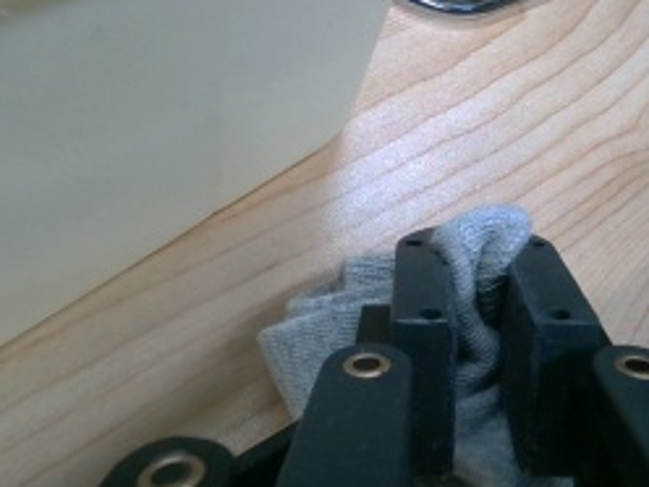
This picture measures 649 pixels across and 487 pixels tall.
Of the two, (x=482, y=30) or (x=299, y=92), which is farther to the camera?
(x=482, y=30)

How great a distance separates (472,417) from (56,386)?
3.05 inches

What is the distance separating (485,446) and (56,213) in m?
0.07

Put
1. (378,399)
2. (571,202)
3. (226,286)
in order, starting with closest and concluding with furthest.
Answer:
(378,399)
(226,286)
(571,202)

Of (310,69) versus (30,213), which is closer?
(30,213)

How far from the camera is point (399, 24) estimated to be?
17.5 cm

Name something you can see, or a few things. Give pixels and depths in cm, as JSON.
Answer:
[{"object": "white box", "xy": [95, 129], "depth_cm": 8.0}]

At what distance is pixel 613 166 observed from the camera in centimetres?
16.1

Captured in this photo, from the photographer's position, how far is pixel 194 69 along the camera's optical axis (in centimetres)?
8.4

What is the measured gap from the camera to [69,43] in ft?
0.21

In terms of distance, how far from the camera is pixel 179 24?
0.07 meters

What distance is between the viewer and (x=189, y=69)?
0.08 metres

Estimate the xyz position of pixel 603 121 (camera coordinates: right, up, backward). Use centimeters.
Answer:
(8.8, 3.9, -16.9)

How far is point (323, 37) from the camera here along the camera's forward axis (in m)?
0.10

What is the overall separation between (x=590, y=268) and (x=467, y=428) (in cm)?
7.6

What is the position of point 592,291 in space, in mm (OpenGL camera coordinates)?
(70, -13, -139)

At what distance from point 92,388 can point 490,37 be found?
150 millimetres

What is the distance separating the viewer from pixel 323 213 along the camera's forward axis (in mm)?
140
